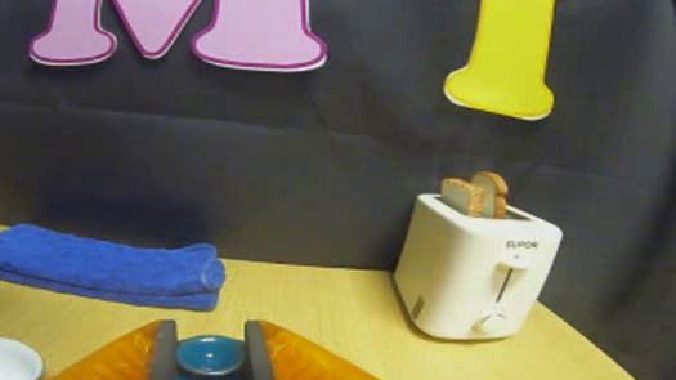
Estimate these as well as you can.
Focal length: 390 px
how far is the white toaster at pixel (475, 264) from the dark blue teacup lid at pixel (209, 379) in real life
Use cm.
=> 29 cm
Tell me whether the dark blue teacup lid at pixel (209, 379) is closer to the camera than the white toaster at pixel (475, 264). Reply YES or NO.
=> YES
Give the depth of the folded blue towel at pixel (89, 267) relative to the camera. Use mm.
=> Close to 390 mm.
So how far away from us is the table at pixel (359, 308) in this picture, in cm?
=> The depth is 45 cm.
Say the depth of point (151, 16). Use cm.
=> About 38 cm from the camera.
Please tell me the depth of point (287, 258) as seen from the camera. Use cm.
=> Depth: 55 cm.
